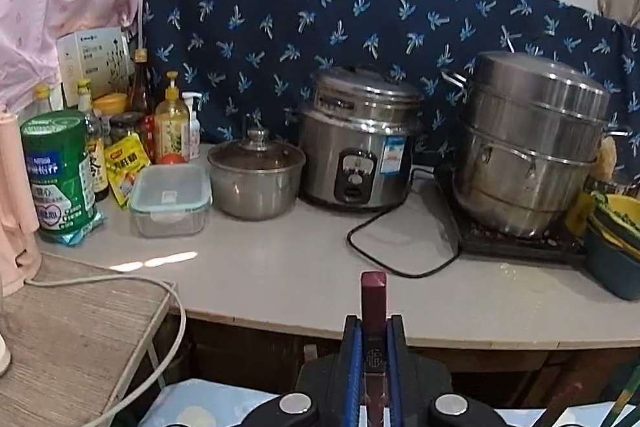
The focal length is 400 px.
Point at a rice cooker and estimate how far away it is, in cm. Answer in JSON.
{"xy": [360, 140], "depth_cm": 70.9}
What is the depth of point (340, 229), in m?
0.74
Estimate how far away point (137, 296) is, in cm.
44.6
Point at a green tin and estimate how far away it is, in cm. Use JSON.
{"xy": [57, 172], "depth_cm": 47.1}
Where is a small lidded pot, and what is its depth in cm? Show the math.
Location: (257, 176)
Edges: (243, 220), (262, 130)
Size in the image = √((262 - 243)² + (220 - 130)²) = 92 px
True size ≈ 17.0 cm
Depth = focal length · true size / size in the image = 400 · 17.0 / 92 = 73.9 cm
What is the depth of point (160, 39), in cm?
85.4
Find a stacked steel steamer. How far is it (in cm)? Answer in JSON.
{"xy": [535, 140], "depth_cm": 62.4}
